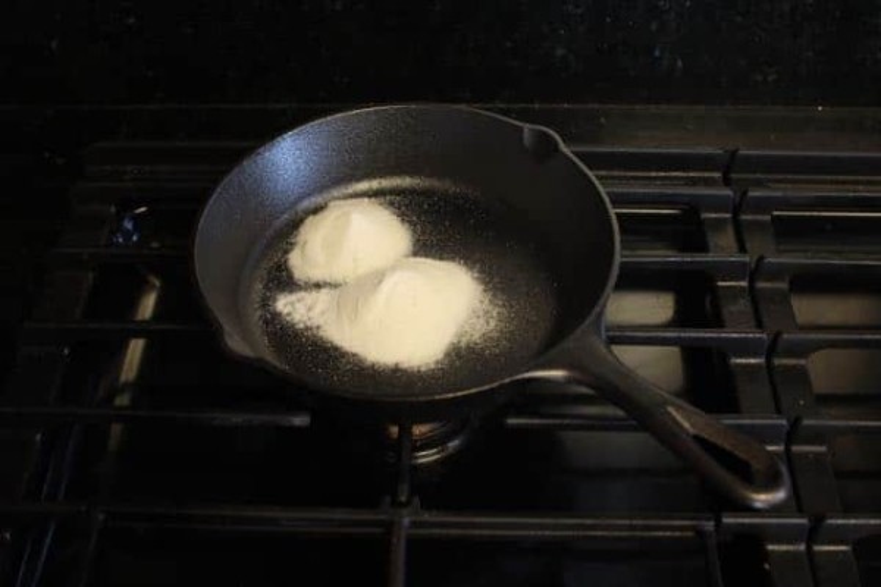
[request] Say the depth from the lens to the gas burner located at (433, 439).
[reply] ~94 centimeters.
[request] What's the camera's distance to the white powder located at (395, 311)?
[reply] ~94 centimeters.
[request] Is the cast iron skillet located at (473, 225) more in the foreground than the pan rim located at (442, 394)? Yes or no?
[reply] No.
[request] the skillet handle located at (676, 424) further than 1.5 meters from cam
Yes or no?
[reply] No.
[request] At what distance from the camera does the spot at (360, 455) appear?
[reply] ~95 centimeters.
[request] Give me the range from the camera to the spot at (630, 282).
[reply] ~106 centimeters.
